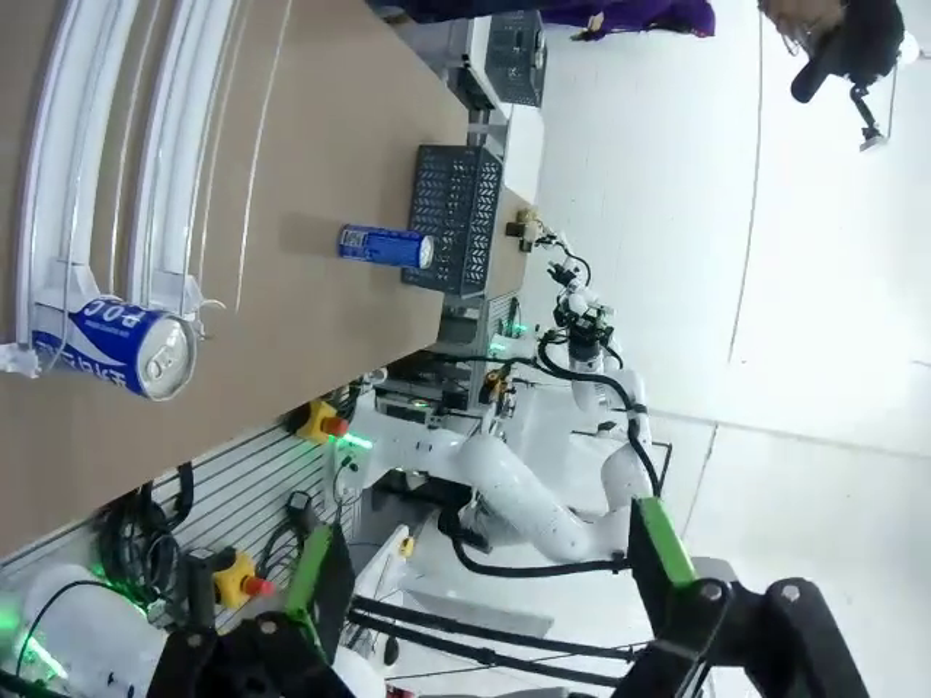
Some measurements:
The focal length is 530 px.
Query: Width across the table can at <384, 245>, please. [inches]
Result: 2.1 inches
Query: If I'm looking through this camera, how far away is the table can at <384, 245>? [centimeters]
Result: 74.1 centimeters
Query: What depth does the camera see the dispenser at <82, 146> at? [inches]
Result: 11.4 inches
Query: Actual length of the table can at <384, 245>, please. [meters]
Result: 0.143 meters
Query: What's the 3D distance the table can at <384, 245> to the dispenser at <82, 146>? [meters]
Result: 0.479 meters
